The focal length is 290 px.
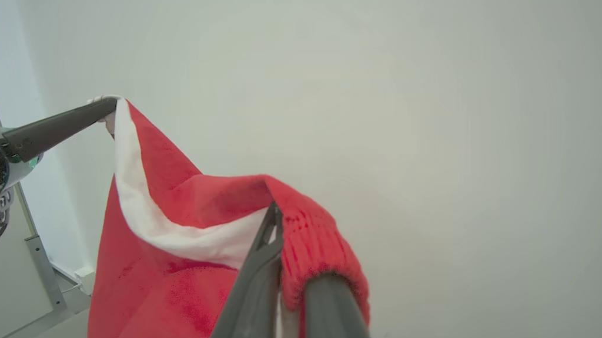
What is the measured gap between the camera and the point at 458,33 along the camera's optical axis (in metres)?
0.334

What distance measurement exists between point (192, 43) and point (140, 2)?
0.173 metres

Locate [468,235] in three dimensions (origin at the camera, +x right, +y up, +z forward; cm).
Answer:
(21.5, -8.4, 35.9)

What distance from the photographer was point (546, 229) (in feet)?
1.026

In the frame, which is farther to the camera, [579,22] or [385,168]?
[385,168]

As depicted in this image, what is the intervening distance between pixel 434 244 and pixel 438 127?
15.7 centimetres

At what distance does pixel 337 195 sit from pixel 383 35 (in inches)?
9.01

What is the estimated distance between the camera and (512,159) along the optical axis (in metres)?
0.325

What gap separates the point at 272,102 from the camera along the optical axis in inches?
19.99

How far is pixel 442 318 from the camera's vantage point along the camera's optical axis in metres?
0.388

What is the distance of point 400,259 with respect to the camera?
41.3 cm

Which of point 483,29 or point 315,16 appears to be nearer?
point 483,29

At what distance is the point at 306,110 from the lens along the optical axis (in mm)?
469

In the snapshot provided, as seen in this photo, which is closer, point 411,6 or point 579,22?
point 579,22

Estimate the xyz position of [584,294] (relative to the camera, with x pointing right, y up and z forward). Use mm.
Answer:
(320, -140, 297)

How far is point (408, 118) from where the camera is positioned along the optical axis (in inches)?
15.08

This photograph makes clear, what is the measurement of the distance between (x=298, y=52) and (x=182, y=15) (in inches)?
11.10
